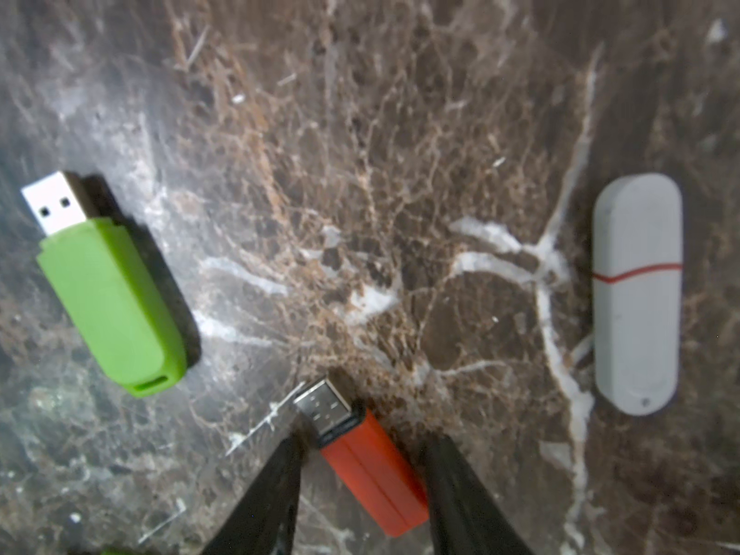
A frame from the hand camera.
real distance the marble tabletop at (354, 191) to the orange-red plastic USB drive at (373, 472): 7.4 centimeters.
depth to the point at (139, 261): 8.1 centimeters.
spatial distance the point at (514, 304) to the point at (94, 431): 13.1 centimeters.
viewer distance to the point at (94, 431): 9.5 centimeters.
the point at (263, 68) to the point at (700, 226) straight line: 11.7 centimeters.
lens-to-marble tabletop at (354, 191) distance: 7.9 centimeters.
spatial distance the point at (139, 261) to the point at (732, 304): 16.2 centimeters.
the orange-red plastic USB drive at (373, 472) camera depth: 9.0 centimeters.
